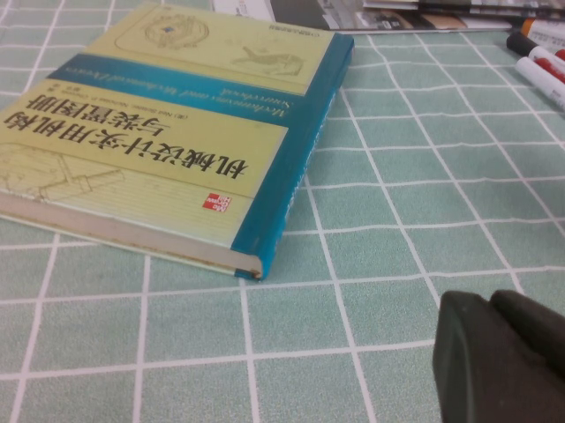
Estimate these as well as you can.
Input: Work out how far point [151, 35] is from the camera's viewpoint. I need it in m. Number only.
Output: 0.435
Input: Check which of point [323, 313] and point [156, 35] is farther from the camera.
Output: point [156, 35]
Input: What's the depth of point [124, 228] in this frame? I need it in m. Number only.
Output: 0.282
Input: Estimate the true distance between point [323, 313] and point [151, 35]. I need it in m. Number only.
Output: 0.287
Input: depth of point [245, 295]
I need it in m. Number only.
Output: 0.272
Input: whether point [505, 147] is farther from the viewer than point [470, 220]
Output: yes
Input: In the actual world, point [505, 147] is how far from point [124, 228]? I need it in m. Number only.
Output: 0.267
